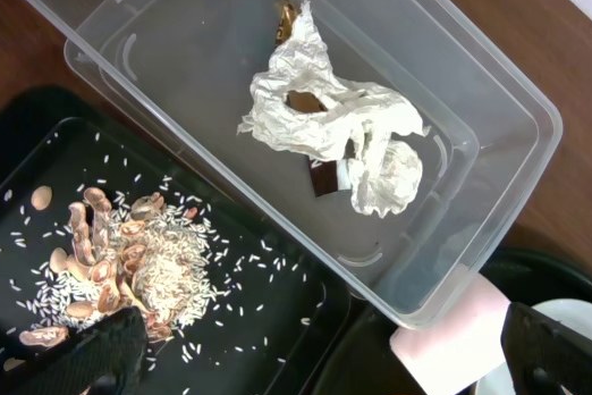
The camera is separated from the black tray at 35,150 by 27.2 centimeters.
Taken left-right from the claw, the black tray at 35,150 is located 21.7 centimeters left.
